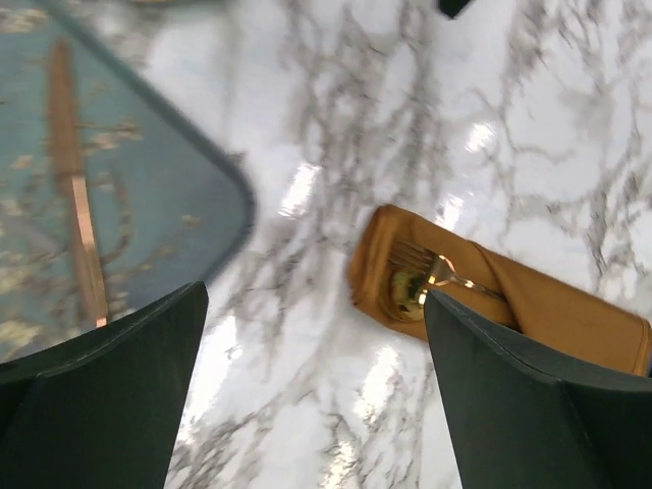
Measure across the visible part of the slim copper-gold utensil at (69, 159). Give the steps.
Real size ≈ 20.4 cm
Edge pixels: (53, 48), (92, 318)
Apparent size = sqrt((92 - 53)^2 + (318 - 48)^2) = 273 px
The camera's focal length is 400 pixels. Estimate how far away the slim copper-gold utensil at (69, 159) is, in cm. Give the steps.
Depth = focal length * real size / apparent size = 400 * 20.4 / 273 = 29.9 cm
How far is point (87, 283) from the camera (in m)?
0.282
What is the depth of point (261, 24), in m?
0.321
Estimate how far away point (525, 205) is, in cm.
33.5
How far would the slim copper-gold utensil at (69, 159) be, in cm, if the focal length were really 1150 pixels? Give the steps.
Depth = focal length * real size / apparent size = 1150 * 20.4 / 273 = 85.9 cm
